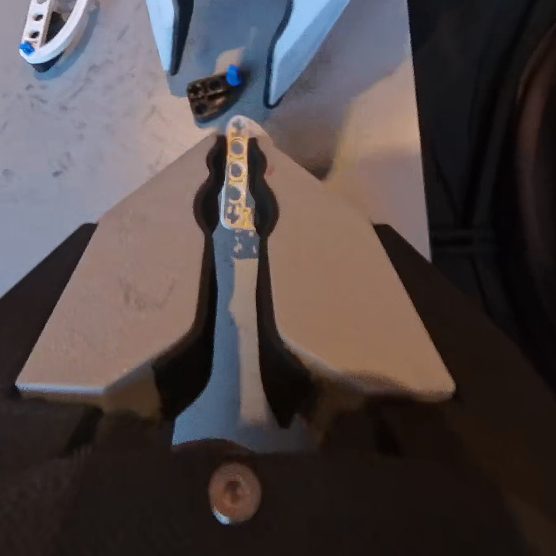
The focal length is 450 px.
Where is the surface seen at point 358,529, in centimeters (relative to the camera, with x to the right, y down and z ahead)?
(0.8, 2.5, 5.5)

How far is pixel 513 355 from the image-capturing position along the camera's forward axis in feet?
0.25

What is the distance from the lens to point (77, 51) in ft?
0.55

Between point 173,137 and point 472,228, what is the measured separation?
0.613 feet

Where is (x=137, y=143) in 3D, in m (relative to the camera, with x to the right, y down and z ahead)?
(-0.057, -0.055, 0.169)

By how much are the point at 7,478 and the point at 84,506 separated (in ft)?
0.04

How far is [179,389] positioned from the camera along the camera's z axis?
0.08 meters

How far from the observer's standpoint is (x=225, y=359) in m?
0.17

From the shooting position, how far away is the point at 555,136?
229mm

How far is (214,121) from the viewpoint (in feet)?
0.56

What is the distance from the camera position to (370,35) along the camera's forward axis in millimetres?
174

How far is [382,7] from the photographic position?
6.88 inches

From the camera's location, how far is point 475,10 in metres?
0.27

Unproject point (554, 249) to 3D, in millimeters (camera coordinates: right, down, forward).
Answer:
(135, -18, 236)
